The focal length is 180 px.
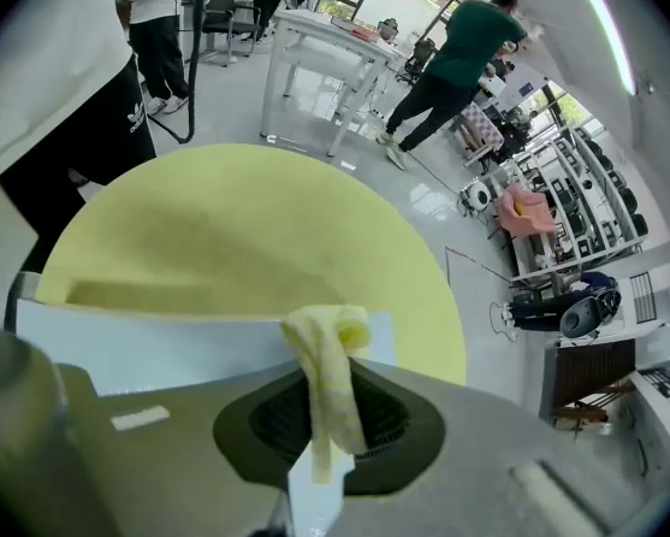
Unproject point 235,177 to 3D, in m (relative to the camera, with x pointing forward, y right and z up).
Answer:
(0.175, -0.112, 0.102)

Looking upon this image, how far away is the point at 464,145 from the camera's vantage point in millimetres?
2626

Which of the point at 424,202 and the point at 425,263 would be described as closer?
the point at 425,263

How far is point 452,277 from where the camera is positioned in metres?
1.38

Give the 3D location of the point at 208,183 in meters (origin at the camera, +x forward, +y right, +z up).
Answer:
(0.162, -0.137, 0.092)

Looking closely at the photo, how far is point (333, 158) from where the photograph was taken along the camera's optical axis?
1205 mm

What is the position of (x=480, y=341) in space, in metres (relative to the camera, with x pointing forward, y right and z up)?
(1.363, 1.370, -0.689)

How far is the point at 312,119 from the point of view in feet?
4.11

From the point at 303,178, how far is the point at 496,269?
2.56 m

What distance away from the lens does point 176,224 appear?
0.14m

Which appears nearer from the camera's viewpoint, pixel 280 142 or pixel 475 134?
pixel 280 142

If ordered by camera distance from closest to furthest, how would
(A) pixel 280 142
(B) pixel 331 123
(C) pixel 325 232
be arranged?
(C) pixel 325 232 < (A) pixel 280 142 < (B) pixel 331 123

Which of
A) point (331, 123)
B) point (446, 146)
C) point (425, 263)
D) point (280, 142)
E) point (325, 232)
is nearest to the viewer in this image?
point (325, 232)

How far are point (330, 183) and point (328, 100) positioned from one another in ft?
6.62

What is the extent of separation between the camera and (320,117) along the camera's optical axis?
4.267 ft

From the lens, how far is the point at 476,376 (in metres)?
1.25

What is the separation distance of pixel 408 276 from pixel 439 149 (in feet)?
9.11

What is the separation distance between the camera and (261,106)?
1.10 meters

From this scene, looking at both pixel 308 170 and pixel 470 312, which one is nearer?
pixel 308 170

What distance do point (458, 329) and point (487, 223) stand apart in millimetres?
2672

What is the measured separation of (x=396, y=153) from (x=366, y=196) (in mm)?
1668

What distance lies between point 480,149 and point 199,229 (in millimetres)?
3426

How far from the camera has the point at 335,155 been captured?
1217 millimetres
